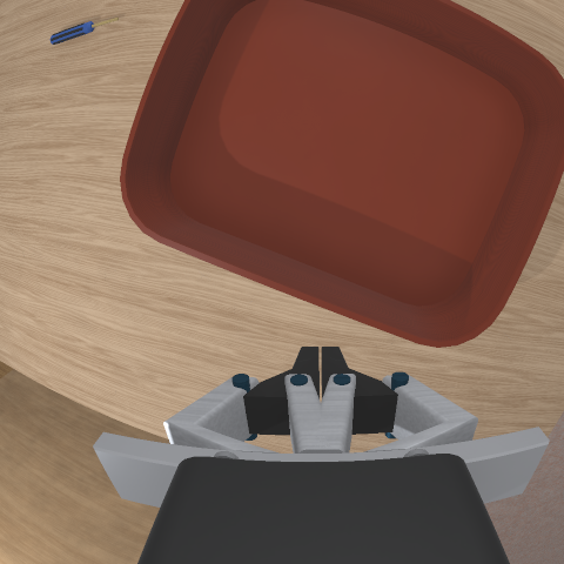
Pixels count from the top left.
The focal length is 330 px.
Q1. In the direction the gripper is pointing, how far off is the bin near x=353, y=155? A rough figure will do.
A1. 8 inches

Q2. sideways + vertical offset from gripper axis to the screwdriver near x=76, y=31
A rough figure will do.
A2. Left by 11 inches, up by 10 inches

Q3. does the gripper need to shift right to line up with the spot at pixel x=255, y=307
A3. No

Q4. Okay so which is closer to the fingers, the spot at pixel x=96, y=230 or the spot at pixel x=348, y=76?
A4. The spot at pixel x=348, y=76

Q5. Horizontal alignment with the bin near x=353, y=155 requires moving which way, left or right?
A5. Right

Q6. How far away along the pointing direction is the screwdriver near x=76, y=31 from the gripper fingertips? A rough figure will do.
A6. 8 inches

